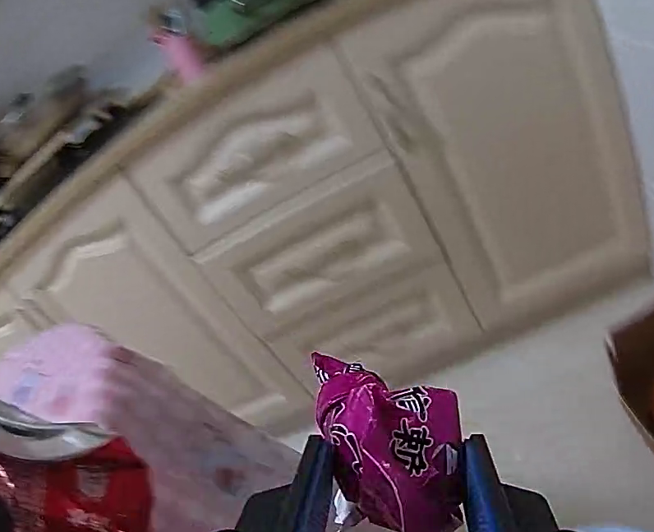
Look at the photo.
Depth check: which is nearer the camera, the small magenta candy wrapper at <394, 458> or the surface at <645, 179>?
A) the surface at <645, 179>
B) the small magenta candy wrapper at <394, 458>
B)
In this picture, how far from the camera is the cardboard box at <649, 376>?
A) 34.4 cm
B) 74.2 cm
B)
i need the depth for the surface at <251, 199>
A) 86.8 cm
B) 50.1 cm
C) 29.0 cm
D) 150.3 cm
A)
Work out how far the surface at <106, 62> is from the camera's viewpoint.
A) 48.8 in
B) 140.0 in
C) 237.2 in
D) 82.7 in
A)
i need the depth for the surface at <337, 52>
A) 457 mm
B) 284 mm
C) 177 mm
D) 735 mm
D)
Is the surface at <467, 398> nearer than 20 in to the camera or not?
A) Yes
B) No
B)
